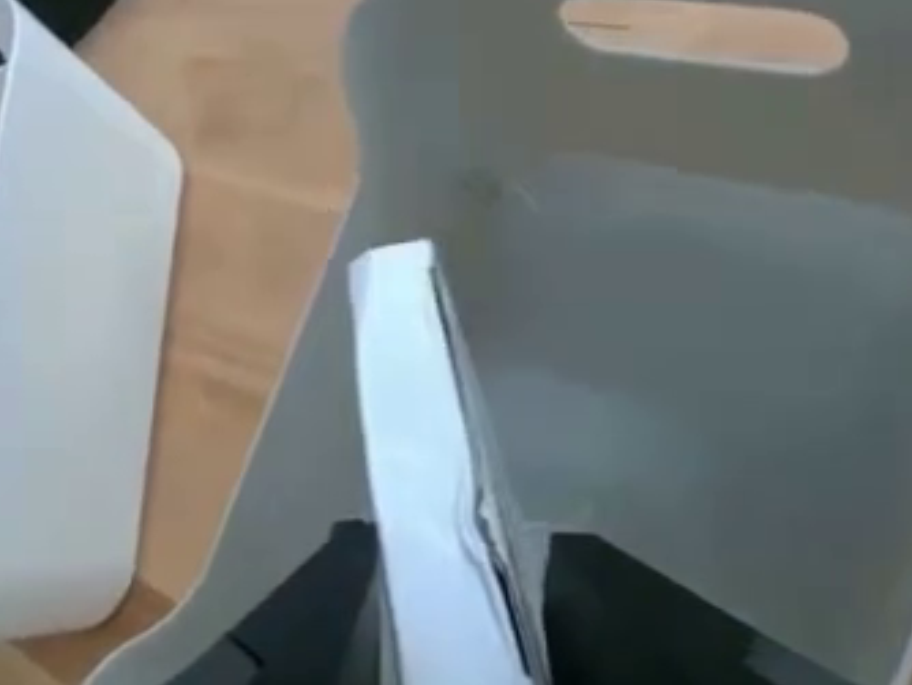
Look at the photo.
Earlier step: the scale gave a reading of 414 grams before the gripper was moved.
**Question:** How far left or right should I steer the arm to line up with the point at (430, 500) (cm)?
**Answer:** left: 0.5

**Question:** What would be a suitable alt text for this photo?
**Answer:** A dark gripper holds a thin white object above a grey surface with a slotted opening.

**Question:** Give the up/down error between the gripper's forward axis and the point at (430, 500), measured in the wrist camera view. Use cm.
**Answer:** up: 1.1

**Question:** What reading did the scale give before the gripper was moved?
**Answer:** The scale gave a reading of 414 grams.

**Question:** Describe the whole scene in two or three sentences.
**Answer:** A dark gripper holds a narrow white object, with its long edge facing the camera, over a grey sheet or board with a rounded slot in it. The grey surface lies on light brown wood. Part of a smooth white object with rounded corners shows at the left edge.

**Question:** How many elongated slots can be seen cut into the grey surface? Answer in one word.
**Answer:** One

